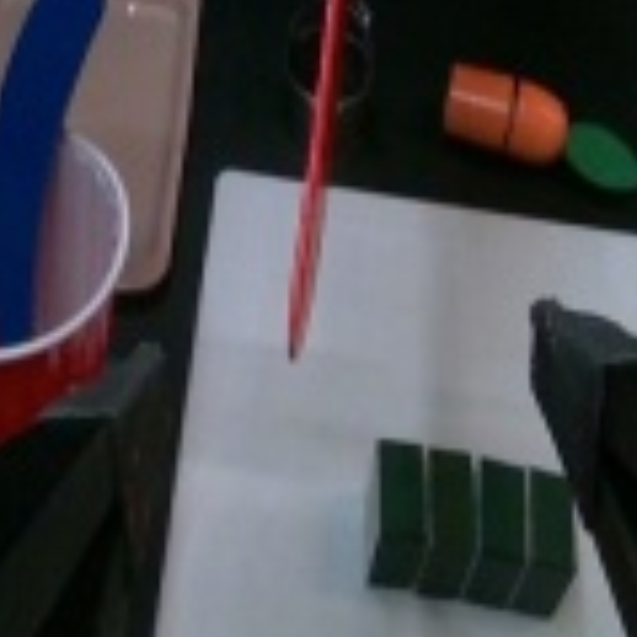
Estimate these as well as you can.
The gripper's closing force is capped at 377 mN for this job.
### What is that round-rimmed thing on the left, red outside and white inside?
It is a red cup with a white interior and rim.

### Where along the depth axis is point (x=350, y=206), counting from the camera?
roughly 54.9cm

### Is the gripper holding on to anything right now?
No, there is nothing gripped between its two jaws.

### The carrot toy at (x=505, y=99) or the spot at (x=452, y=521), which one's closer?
the spot at (x=452, y=521)

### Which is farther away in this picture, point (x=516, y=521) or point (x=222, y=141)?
point (x=222, y=141)

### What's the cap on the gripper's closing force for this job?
The closing force is capped at 377 mN.

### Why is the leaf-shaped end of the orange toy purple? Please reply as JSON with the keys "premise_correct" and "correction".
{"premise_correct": false, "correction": "The leaf-shaped end of the orange toy is green, not purple."}

